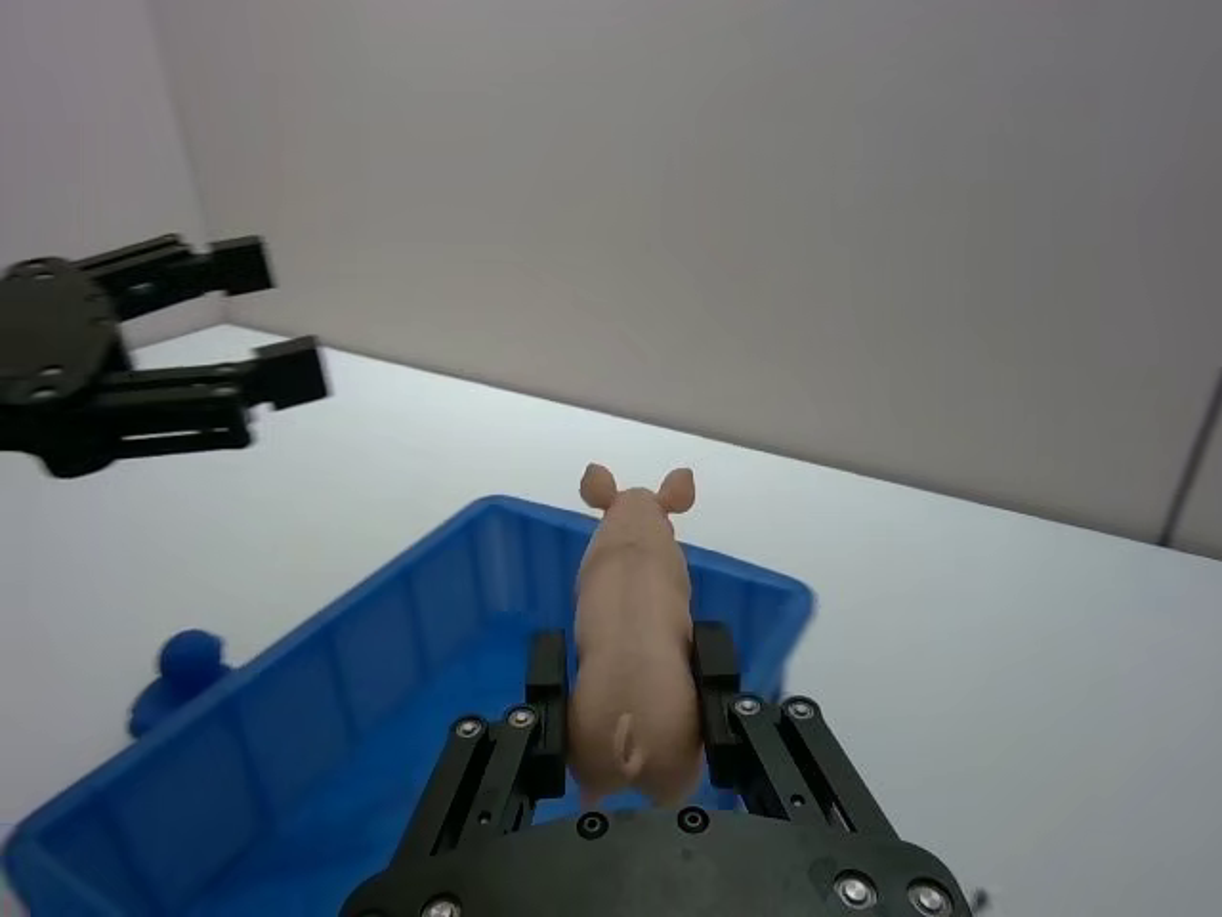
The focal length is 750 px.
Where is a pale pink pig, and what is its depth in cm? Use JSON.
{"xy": [634, 595], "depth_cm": 16.3}
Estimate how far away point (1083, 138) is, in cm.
40.8
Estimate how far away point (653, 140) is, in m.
0.547
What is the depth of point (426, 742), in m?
0.337
